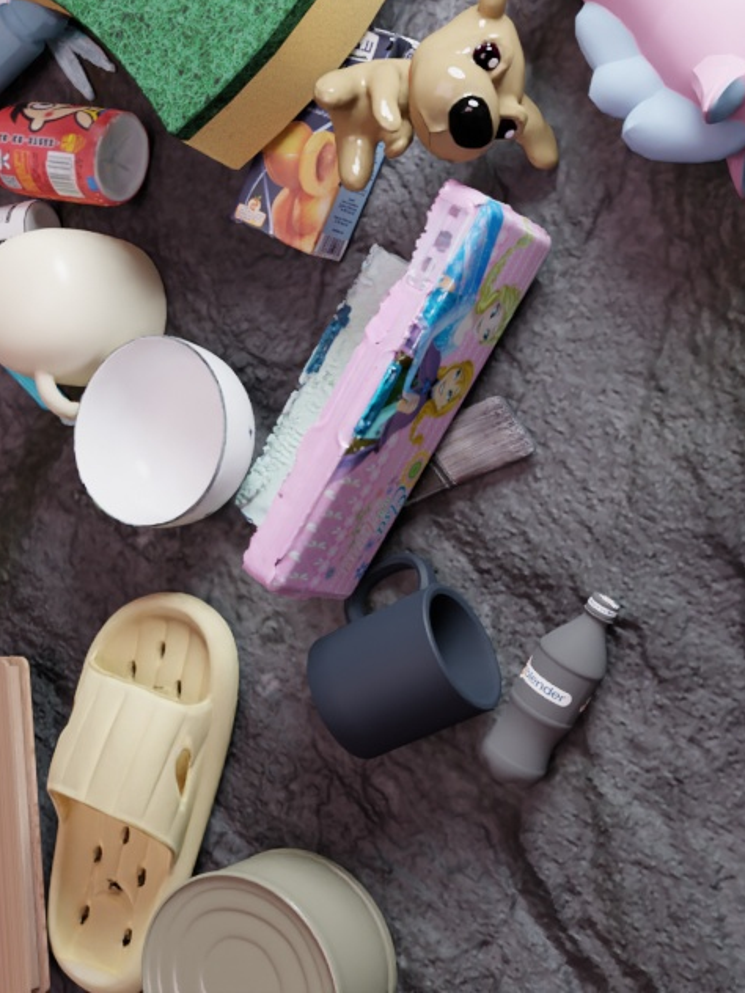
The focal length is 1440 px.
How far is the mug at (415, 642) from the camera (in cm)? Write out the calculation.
Edges: (310, 693), (481, 621)
True size: about 10.1 cm
Size in pixels = sqrt((481 - 310)^2 + (693 - 621)^2) = 186 px
Distance from the camera = focal length * true size / size in pixels = 1440 * 10.1 / 186 = 78.2 cm
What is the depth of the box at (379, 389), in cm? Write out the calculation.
Edges: (503, 202), (284, 595)
True size: about 24.3 cm
Size in pixels = sqrt((503 - 284)^2 + (595 - 202)^2) = 450 px
Distance from the camera = focal length * true size / size in pixels = 1440 * 24.3 / 450 = 77.8 cm
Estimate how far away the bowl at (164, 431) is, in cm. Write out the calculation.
Edges: (163, 335), (163, 527)
True size: about 11.5 cm
Size in pixels = 527 - 335 = 192 px
Distance from the camera = focal length * true size / size in pixels = 1440 * 11.5 / 192 = 86.2 cm
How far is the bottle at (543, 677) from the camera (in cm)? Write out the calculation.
Edges: (609, 598), (496, 777)
True size: about 10.9 cm
Size in pixels = sqrt((609 - 496)^2 + (777 - 598)^2) = 212 px
Distance from the camera = focal length * true size / size in pixels = 1440 * 10.9 / 212 = 74.0 cm
